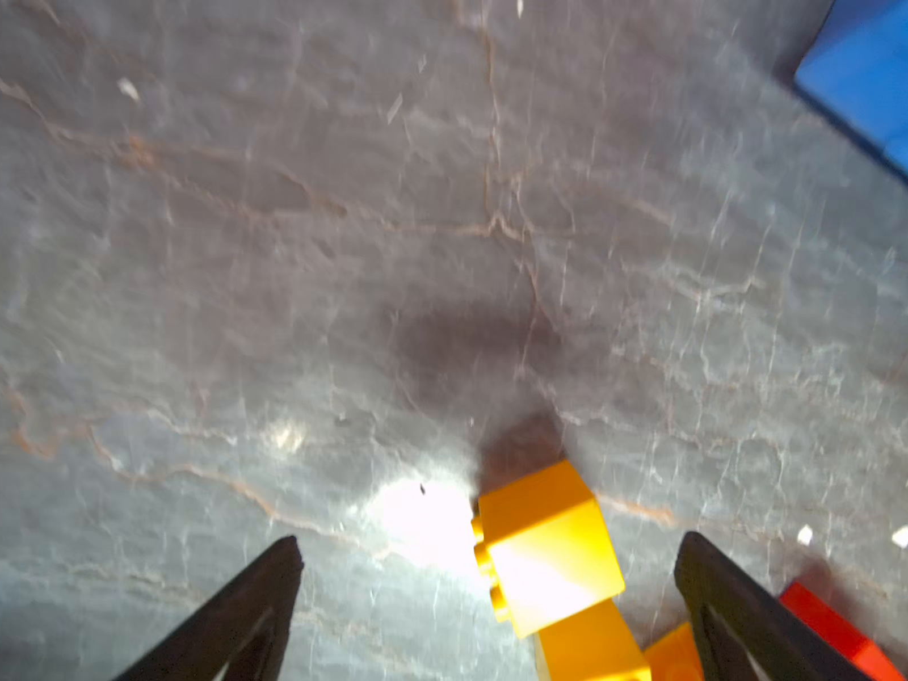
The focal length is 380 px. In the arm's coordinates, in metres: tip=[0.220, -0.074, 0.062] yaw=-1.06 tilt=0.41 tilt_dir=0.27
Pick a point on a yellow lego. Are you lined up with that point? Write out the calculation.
Yellow lego: pixel (549, 549)
Spot straight below the gripper: (469, 467)
Gap right in the image: about 0.023 m
Gap up in the image: about -0.014 m
Image right, in the arm's axes = (cos(yaw), sin(yaw)) = (cos(-1.06), sin(-1.06)) = (0.489, -0.872)
Image up, in the arm's axes = (-sin(yaw), cos(yaw)) = (0.872, 0.489)
Move = gap right * image right + gap up * image up = 0.023 * (0.489, -0.872) + (-0.014) * (0.872, 0.489) = (-0.001, -0.027) m
Goal = tip + move = (0.220, -0.074) + (-0.001, -0.027) = (0.219, -0.101) m
Distance to move = sqrt((-0.001)^2 + (-0.027)^2) = 0.027 m
Lined up (within 0.02 m)? 0.027 >= 0.02, so no
